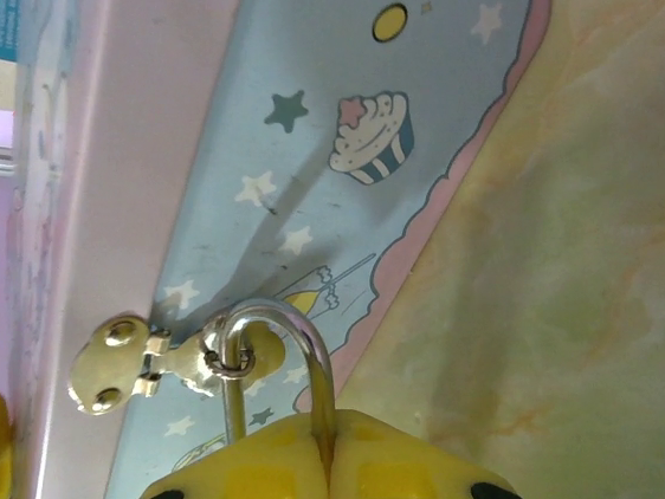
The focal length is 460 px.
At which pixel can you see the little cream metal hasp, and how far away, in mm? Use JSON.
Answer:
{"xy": [115, 374], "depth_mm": 79}

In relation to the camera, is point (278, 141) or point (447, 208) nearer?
point (278, 141)

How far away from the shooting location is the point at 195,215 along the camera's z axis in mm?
71

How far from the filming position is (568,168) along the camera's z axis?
0.083 m

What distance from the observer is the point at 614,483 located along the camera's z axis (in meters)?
0.075

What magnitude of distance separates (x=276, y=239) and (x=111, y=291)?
0.094 ft

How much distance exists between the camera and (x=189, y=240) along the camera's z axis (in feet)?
0.241

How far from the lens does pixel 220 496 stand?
63mm

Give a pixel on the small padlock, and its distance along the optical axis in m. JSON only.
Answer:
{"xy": [275, 310], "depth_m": 0.081}

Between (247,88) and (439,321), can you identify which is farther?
(439,321)

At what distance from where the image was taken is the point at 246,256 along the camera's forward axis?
0.082 metres

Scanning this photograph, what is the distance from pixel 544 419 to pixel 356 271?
46mm

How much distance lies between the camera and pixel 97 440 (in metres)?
0.088

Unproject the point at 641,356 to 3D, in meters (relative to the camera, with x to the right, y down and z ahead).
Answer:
(0.048, 0.017, 0.073)

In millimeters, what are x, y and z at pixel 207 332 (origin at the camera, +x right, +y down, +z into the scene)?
(-23, 16, 85)

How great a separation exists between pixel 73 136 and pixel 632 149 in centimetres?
8.3

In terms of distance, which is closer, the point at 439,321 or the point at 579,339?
the point at 579,339

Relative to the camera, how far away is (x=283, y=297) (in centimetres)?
9.4

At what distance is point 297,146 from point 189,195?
0.061ft
